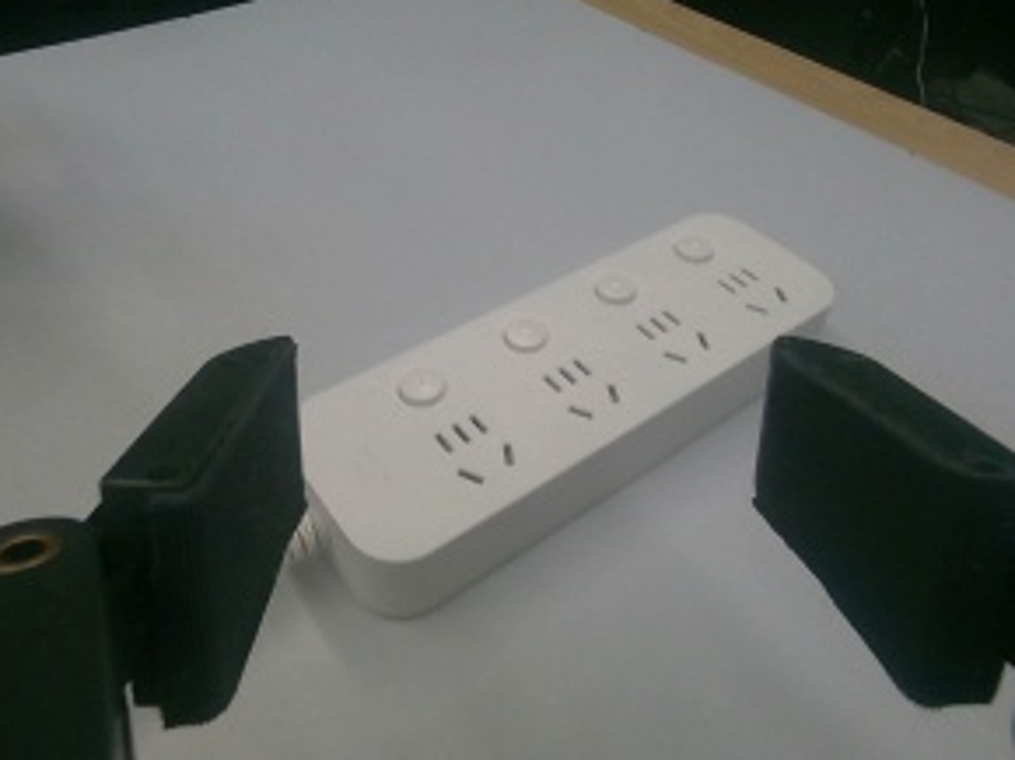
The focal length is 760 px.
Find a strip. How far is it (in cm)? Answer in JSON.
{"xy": [582, 394], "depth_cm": 24.4}
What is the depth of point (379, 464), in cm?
22.4
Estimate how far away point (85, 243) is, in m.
0.348
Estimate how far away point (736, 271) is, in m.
0.289
